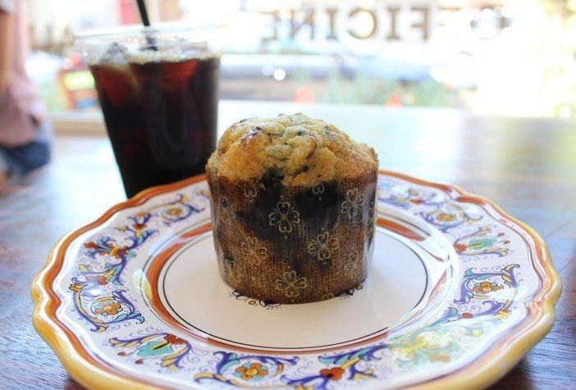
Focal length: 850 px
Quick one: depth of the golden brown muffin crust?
The golden brown muffin crust has a depth from the camera of 37.3 centimeters.
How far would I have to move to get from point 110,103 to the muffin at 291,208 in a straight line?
distance from point 110,103 to the muffin at 291,208 is roughly 15.4 centimeters
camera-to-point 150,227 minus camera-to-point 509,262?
Behind point 509,262, at a greater camera distance, sits point 150,227, by 6.4 centimeters.
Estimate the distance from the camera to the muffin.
The muffin has a depth from the camera of 36.9 centimeters.
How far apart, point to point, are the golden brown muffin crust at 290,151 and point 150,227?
The 3D distance between the golden brown muffin crust at 290,151 and point 150,227 comes to 10.2 centimeters.
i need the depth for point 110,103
The image puts point 110,103 at a depth of 47.1 centimeters.
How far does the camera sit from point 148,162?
Point 148,162 is at a depth of 48.2 centimeters.
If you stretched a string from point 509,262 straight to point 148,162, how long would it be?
The distance of point 509,262 from point 148,162 is about 21.4 centimeters.
